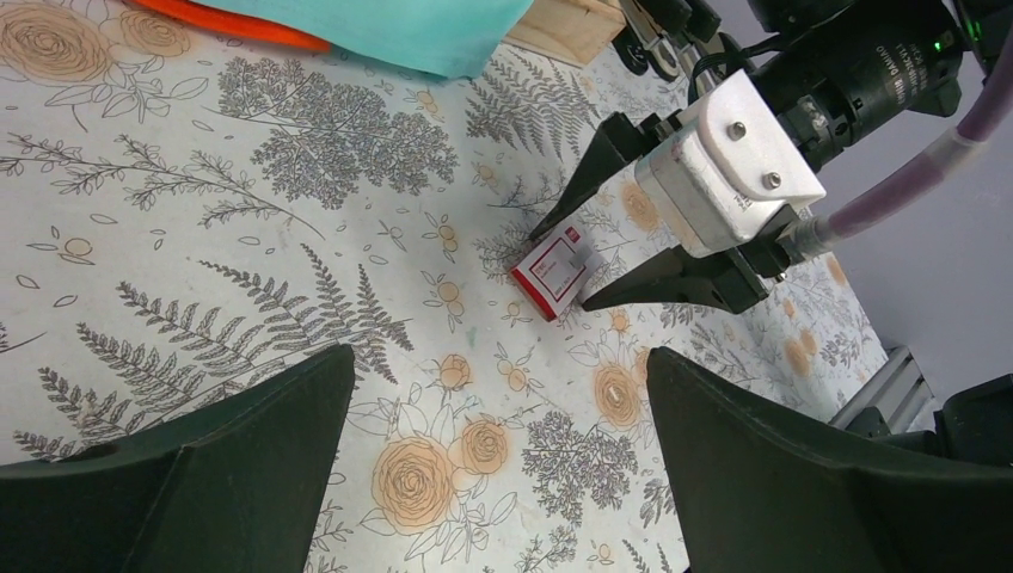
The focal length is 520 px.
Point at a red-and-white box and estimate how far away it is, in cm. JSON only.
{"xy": [553, 271], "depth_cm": 31.3}
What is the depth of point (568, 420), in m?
0.29
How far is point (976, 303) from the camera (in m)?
0.61
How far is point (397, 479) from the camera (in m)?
0.22
